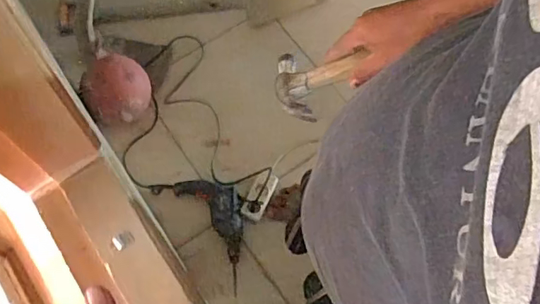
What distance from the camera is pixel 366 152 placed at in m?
0.37

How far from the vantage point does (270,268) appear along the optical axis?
1.41 meters

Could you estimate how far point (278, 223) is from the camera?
4.699ft

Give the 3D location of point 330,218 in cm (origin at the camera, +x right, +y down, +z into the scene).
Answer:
(4.6, 5.1, 40.0)

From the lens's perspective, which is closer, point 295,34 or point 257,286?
point 257,286

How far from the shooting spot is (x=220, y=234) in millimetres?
1403

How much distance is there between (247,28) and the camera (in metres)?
1.65

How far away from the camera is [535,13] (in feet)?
0.86

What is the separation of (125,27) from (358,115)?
133.7 centimetres

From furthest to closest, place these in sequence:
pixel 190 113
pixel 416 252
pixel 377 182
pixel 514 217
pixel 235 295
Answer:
pixel 190 113 > pixel 235 295 > pixel 377 182 > pixel 416 252 > pixel 514 217

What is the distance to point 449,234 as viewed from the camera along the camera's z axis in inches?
11.32

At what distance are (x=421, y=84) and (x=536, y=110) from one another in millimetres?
116

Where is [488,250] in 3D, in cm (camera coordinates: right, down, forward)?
(9.8, 4.4, 23.8)

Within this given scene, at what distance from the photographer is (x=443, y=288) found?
0.28 metres

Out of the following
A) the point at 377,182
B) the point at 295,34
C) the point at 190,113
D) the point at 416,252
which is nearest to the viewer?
the point at 416,252

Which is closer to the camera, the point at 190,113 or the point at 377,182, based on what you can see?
the point at 377,182

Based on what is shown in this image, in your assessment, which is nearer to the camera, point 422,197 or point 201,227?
point 422,197

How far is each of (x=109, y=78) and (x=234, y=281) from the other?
67.0 centimetres

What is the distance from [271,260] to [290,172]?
0.26m

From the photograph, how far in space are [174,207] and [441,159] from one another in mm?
1167

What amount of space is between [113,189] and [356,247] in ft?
1.17

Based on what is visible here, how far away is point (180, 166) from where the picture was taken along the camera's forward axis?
1.59m

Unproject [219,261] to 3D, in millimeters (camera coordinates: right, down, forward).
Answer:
(-136, 292, 1385)
